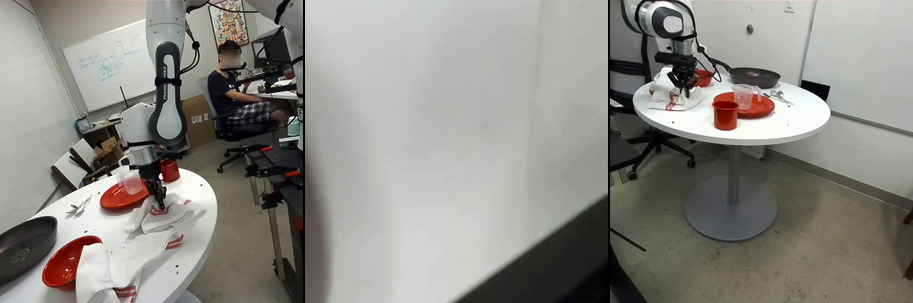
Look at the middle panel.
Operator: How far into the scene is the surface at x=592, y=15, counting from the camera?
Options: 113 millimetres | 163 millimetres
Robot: 163 millimetres
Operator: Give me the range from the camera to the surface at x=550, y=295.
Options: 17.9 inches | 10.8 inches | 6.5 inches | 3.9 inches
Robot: 3.9 inches
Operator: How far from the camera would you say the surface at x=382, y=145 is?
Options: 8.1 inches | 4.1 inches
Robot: 8.1 inches
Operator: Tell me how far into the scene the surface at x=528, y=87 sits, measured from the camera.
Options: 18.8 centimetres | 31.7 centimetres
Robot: 18.8 centimetres
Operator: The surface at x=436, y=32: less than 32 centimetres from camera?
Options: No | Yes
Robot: Yes
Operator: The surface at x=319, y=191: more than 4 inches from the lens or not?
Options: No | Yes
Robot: Yes
